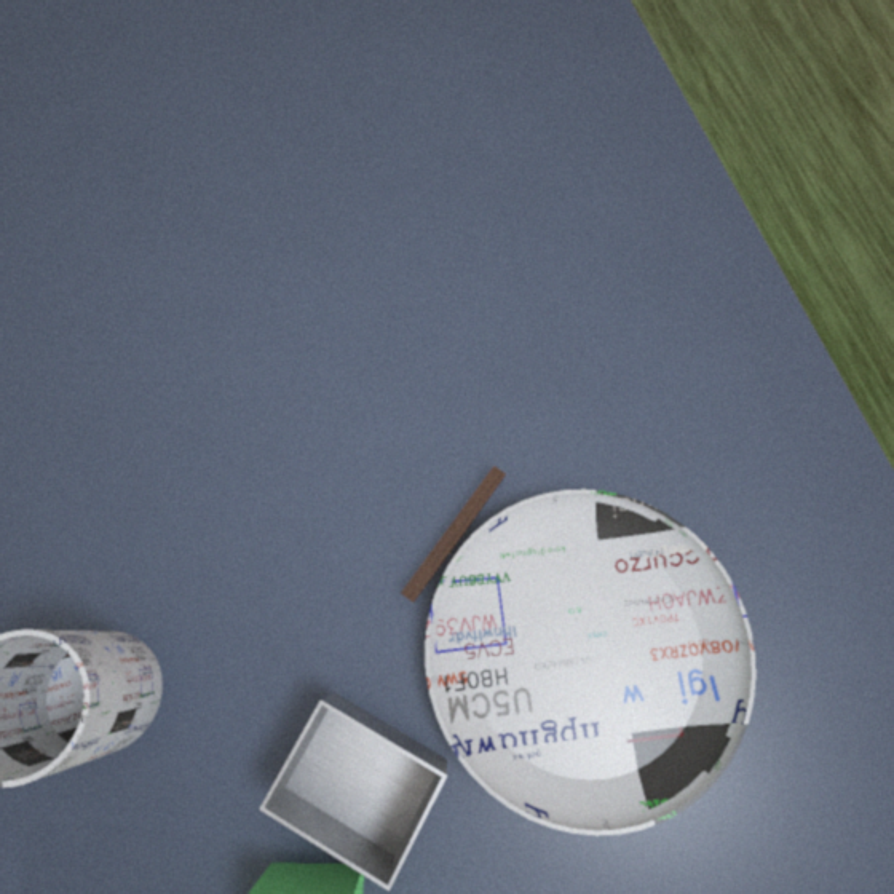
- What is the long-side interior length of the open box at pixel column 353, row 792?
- about 6.6 centimeters
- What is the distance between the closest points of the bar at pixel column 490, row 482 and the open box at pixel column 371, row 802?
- about 6.2 centimeters
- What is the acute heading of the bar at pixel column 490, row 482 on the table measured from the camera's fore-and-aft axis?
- about 35°
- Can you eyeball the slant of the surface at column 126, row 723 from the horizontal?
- about 90°
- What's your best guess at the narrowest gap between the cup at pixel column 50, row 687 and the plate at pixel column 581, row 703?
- about 14.4 centimeters
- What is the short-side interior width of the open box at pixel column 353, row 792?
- about 5.1 centimeters
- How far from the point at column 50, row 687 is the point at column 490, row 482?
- about 26.5 centimeters
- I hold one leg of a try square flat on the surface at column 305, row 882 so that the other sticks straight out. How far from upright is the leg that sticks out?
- about 90°
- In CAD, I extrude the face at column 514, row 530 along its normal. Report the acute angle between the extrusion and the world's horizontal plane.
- about 61°
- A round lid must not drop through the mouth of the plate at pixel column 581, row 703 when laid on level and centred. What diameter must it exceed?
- about 17.0 centimeters
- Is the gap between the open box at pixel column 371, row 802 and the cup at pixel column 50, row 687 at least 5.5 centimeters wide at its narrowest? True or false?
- true
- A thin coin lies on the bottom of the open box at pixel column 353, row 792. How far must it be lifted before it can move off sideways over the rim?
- about 4.3 centimeters
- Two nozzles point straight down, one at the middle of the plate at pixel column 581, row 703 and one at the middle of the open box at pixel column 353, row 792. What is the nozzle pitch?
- about 13.4 centimeters
